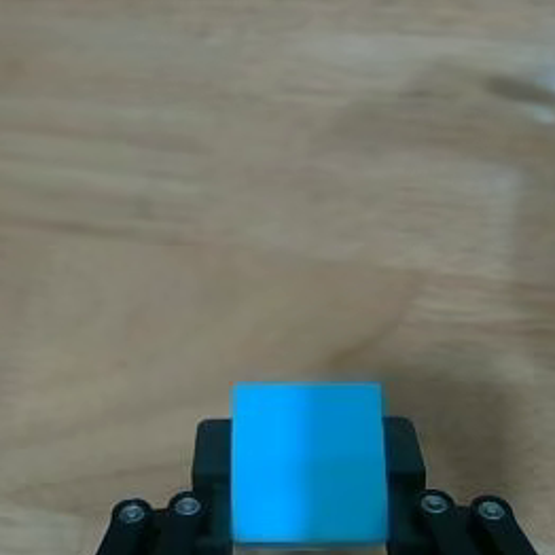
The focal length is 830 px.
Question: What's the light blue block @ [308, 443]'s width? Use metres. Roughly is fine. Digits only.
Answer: 0.03

